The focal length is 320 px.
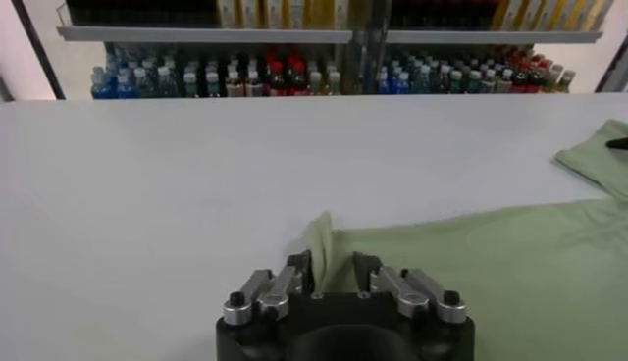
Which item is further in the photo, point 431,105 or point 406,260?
point 431,105

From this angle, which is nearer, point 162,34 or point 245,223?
point 245,223

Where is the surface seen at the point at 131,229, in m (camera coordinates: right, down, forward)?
(-0.142, 0.034, 0.252)

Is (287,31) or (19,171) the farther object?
(287,31)

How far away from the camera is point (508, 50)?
4.493 ft

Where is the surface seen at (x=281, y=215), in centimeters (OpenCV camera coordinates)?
(-2.8, 2.5, 27.2)

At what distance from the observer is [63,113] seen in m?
0.382

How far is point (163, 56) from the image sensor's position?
1.170 m

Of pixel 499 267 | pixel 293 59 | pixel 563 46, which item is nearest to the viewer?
pixel 499 267

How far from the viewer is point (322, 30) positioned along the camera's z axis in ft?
3.423

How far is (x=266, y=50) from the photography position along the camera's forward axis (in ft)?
3.971

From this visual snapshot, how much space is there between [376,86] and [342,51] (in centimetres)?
22.9

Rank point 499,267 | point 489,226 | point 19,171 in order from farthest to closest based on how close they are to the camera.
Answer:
1. point 19,171
2. point 489,226
3. point 499,267

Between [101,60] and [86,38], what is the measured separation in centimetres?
59.2

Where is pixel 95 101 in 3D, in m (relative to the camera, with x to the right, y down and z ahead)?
(-0.280, -0.108, 0.410)

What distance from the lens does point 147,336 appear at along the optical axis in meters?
0.189

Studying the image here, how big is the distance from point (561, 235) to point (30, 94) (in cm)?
215.5

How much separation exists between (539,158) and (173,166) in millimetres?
397

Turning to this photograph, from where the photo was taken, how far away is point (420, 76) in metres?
1.203

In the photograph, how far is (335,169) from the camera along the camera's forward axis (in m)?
0.327

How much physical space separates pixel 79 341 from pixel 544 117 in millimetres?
559

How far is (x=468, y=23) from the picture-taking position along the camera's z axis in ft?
3.732

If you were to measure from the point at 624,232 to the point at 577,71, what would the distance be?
2238mm
